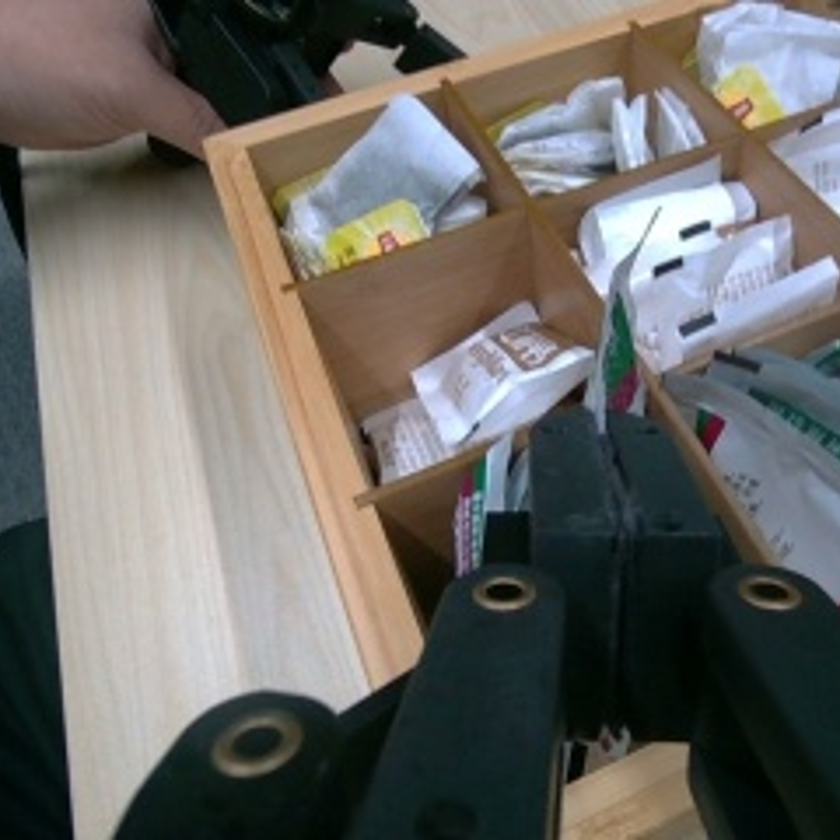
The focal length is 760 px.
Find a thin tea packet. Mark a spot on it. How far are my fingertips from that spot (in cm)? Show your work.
Where the fingertips would meet: pixel (587, 463), depth ≈ 11.2 cm
Thin tea packet: pixel (509, 372), depth ≈ 19.9 cm
Forward = object depth - fingertip depth = 19.9 - 11.2 = 8.7 cm
Right of the fingertips ≈ -1.3 cm
Down from the fingertips ≈ -1.9 cm
Straight-line distance = √(forward² + right² + down²) = √(8.7² + (-1.3)² + (-1.9)²) = 9.0 cm
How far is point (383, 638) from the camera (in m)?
0.145
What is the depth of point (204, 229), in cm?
33.0
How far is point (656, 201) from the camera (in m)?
0.225
